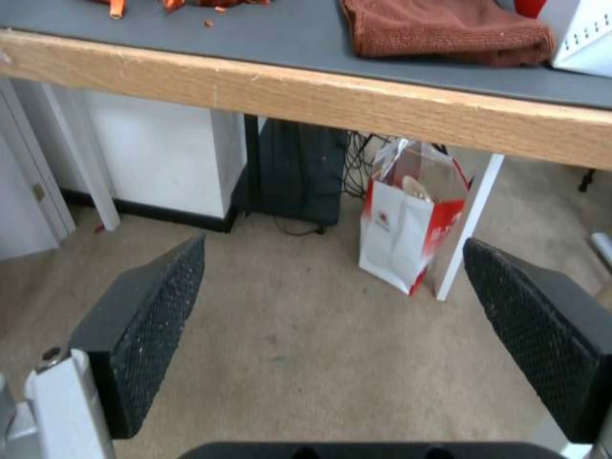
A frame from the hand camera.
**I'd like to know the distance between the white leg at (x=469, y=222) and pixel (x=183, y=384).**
About 92.2 cm, straight-line.

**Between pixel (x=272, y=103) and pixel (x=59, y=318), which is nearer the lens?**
Closer: pixel (x=272, y=103)

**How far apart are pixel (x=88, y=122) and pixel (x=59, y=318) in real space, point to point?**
50.6 cm or so.

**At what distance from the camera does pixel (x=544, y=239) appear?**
It's 129.8 cm away.

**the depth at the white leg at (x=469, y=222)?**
I'd say 96.4 cm.

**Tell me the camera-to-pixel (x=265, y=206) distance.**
The camera is 124.5 cm from pixel (x=265, y=206).

